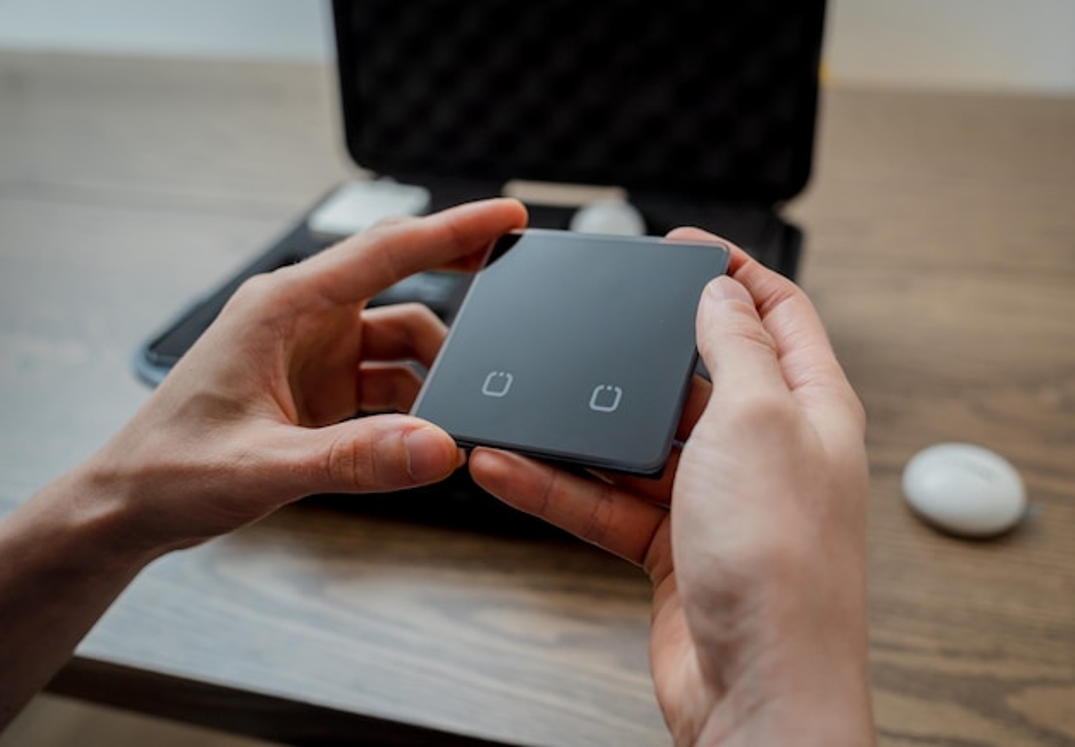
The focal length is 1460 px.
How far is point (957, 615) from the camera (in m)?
0.61
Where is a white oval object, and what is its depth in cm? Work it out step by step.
Pixel: (965, 490)
Endpoints: (904, 471), (1026, 509)
Size in the image = √((1026 − 904)² + (509 − 471)²) = 128 px
Actual size ≈ 5.6 cm
Distance = focal length × actual size / size in the image = 1460 × 5.6 / 128 = 63.9 cm
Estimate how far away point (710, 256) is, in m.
0.58
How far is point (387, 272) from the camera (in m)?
0.60
